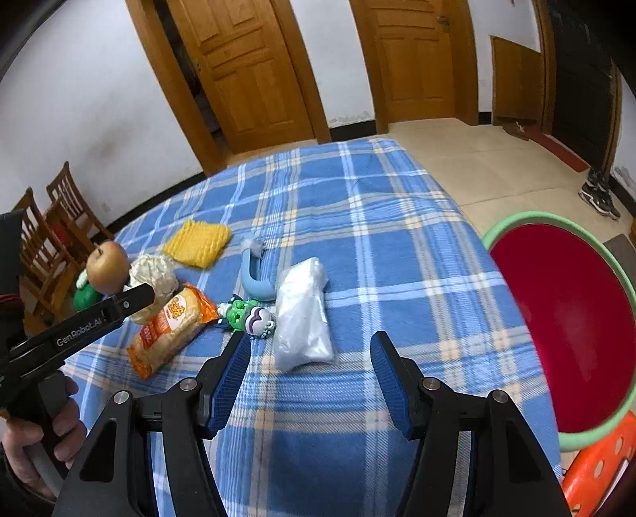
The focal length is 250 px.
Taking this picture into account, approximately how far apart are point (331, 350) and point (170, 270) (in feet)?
0.529

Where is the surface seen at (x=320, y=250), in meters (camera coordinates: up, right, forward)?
(0.018, 0.007, 0.204)

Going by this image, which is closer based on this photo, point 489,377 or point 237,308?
point 489,377

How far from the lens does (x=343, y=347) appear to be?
0.486 ft

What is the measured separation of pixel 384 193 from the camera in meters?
0.226

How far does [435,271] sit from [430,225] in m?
0.048

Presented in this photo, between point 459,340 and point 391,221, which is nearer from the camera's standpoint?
point 459,340

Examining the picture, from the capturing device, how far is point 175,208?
0.341 m

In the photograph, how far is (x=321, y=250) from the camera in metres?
0.204

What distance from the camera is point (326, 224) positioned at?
224mm

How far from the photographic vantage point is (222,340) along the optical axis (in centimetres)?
17.2

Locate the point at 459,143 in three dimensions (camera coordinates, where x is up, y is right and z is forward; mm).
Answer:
(887, 1014, 1308)

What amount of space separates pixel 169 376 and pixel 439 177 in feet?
4.491

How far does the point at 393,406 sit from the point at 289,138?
206.1 centimetres

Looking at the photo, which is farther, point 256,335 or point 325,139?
point 325,139

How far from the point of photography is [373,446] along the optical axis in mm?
106

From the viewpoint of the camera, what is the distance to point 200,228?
0.833ft

